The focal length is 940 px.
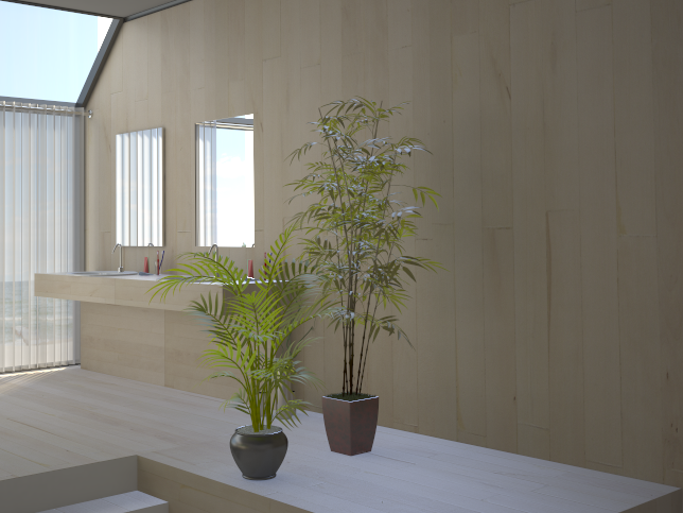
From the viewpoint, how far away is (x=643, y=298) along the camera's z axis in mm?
4157

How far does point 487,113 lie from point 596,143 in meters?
0.63

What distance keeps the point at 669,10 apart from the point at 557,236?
3.66ft

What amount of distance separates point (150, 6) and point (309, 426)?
3408 mm

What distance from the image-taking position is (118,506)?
435cm

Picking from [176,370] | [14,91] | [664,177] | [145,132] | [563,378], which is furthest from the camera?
[14,91]

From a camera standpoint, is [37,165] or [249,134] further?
[37,165]

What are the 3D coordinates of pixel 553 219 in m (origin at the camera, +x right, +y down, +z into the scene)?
(0.99, -0.18, 4.46)

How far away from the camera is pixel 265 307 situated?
4047 millimetres

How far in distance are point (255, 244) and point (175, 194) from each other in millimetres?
974

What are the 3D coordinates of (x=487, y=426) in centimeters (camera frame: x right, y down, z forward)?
(72, 84, 478)

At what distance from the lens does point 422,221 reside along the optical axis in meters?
5.03

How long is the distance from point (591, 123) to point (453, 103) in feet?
2.65

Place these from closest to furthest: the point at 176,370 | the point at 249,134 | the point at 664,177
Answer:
the point at 664,177
the point at 249,134
the point at 176,370

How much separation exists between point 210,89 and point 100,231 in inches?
70.4

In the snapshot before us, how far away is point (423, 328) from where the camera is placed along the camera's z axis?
505cm

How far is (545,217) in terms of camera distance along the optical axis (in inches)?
177

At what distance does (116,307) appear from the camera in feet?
23.2

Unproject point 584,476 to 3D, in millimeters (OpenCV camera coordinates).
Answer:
(1061, 956, 4246)

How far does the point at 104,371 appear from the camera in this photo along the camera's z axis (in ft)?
23.6

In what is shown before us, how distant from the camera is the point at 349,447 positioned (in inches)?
181

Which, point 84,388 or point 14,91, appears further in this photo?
point 14,91
